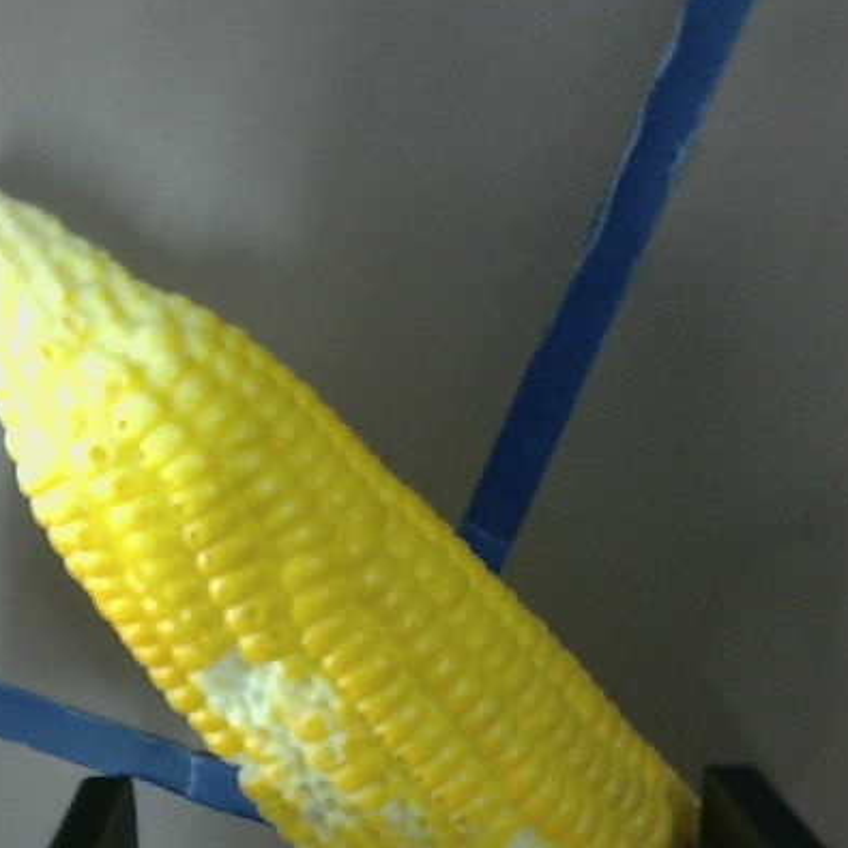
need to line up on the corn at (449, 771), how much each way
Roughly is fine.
Right 0 centimetres, up 2 centimetres.
